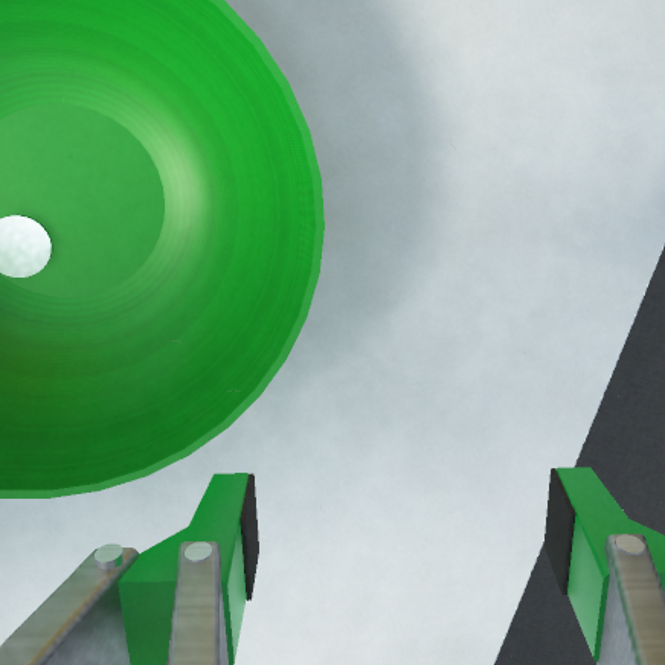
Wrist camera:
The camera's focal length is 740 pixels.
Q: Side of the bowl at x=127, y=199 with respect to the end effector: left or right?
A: left
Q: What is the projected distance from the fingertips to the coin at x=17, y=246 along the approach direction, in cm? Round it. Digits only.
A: 15
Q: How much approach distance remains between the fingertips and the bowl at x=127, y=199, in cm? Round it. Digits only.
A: 16
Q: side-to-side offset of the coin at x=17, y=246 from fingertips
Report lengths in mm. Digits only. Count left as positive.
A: +142
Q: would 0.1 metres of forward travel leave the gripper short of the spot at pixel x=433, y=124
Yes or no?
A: Yes
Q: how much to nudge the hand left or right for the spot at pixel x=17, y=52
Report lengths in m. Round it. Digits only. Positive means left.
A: +0.13
